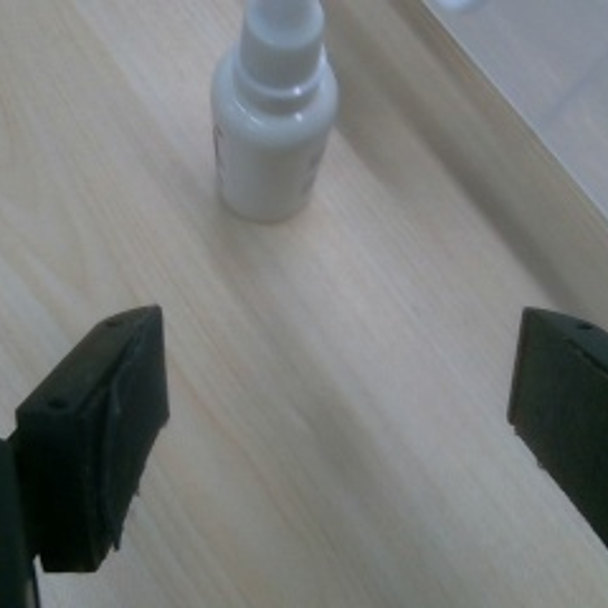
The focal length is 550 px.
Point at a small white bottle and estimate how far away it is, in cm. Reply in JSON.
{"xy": [274, 82], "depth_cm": 12.1}
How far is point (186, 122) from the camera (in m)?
0.179
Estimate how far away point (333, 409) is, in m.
0.164
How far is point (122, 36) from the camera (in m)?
0.184
